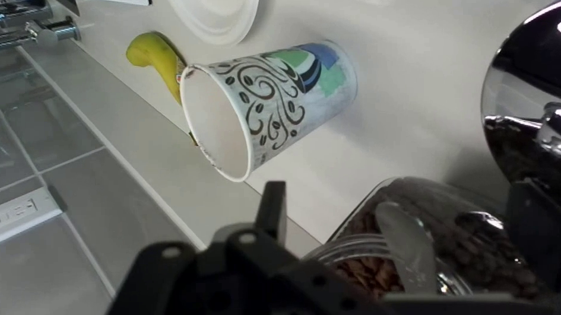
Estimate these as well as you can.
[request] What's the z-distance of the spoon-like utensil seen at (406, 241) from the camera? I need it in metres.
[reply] 0.185
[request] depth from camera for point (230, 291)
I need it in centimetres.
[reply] 11.6
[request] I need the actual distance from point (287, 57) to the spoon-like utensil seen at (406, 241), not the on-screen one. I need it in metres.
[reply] 0.173
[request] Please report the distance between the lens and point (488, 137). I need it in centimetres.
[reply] 24.6
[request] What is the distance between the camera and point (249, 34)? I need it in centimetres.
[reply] 43.2
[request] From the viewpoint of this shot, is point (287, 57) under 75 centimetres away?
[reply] Yes
